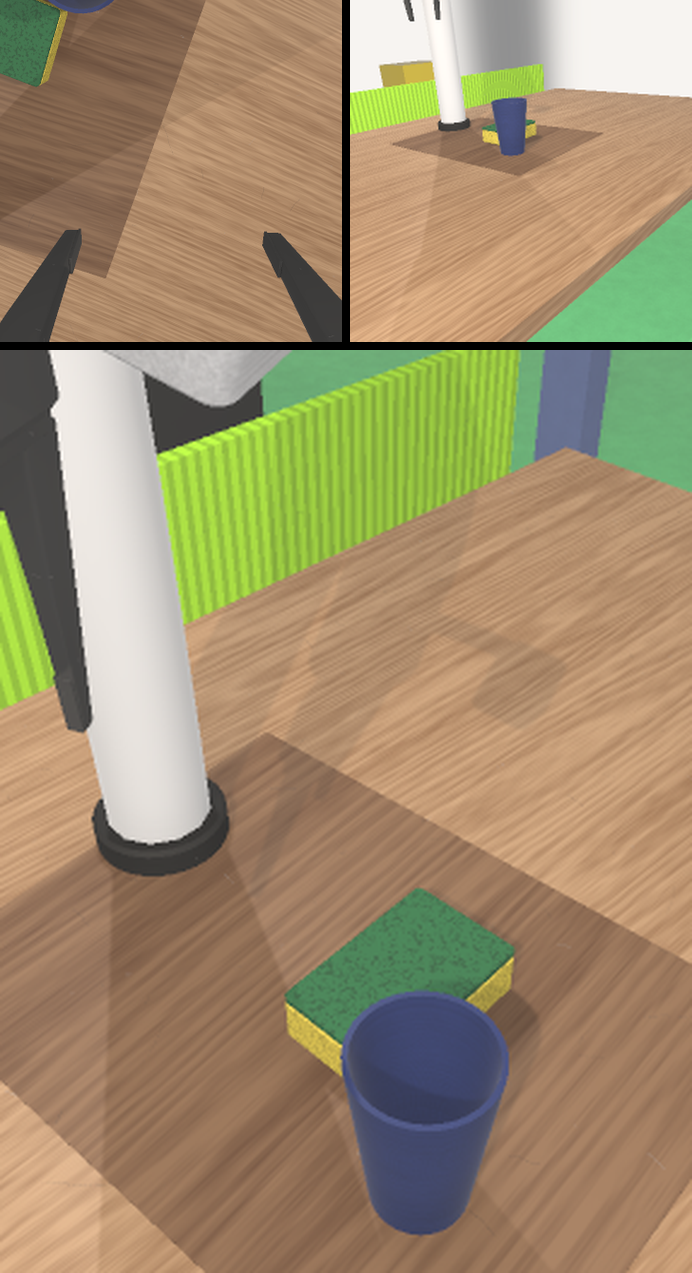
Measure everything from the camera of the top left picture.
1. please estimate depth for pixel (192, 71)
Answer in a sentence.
The camera is 0.413m from pixel (192, 71).
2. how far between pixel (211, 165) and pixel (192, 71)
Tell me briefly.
Roughly 0.100m in a straight line.
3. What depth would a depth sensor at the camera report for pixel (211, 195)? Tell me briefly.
About 0.460m from the camera.
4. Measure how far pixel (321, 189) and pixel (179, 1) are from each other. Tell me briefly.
Roughly 0.244m in a straight line.
